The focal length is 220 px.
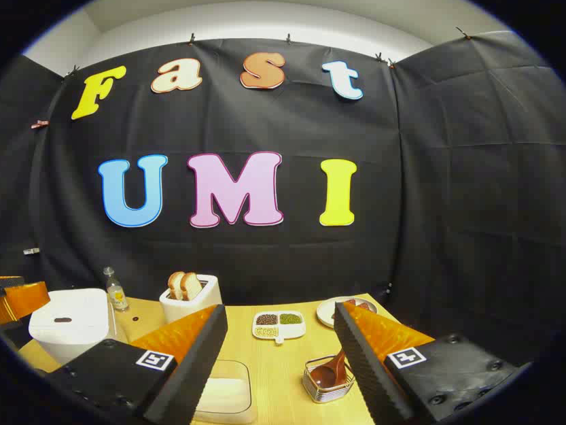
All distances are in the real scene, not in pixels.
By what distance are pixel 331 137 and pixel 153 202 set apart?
76.8 cm

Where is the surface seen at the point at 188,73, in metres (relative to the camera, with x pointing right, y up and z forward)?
(-0.411, 0.690, 0.702)

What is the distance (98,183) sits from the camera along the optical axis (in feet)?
2.132

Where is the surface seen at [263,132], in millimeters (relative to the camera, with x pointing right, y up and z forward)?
(-75, 352, 790)

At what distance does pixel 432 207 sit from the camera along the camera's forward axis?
0.789 meters

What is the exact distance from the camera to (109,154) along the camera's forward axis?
0.655 m

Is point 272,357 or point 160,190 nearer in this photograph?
point 272,357

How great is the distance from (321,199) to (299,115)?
0.405 metres

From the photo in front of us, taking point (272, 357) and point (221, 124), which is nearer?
point (272, 357)

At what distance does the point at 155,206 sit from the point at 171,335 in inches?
30.33

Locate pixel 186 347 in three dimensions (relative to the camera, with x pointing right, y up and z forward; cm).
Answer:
(-4.8, -7.7, 8.1)

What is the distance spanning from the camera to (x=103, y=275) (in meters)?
0.676

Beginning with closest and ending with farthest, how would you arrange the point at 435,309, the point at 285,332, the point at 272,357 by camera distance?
the point at 272,357 → the point at 285,332 → the point at 435,309

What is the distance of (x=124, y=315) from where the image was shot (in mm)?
525

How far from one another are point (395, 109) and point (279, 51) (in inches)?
26.91

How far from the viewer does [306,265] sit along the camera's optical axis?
2.796 ft

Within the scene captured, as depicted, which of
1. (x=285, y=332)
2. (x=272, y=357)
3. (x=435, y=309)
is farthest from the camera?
(x=435, y=309)

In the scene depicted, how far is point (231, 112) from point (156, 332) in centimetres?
85.9

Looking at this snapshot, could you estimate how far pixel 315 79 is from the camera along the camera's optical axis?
32.41 inches

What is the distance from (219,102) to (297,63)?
1.458 feet

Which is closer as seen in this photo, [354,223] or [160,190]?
[160,190]

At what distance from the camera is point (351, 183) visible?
87.2cm

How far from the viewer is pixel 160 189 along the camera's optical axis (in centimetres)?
72.7
